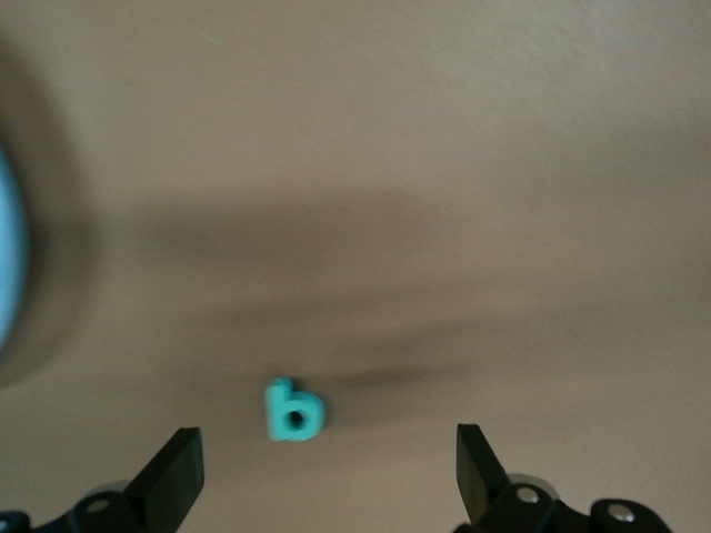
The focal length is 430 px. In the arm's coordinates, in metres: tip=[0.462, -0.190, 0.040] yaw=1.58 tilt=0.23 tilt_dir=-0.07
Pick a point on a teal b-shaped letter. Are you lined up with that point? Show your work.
Teal b-shaped letter: pixel (293, 412)
Going straight down, the gripper lands at: (339, 368)
Offset right in the image ≈ -0.023 m
Offset up in the image ≈ -0.024 m
Image right, in the arm's axes = (cos(yaw), sin(yaw)) = (cos(1.58), sin(1.58)) = (-0.009, 1.000)
Image up, in the arm's axes = (-sin(yaw), cos(yaw)) = (-1.000, -0.009)
Move = offset right * image right + offset up * image up = -0.023 * (-0.009, 1.000) + (-0.024) * (-1.000, -0.009) = (0.024, -0.023) m
Target = tip + move = (0.462, -0.190) + (0.024, -0.023) = (0.486, -0.213) m
Distance to move = sqrt(0.024^2 + (-0.023)^2) = 0.033 m
Lined up (within 0.02 m)? 0.033 >= 0.02, so no
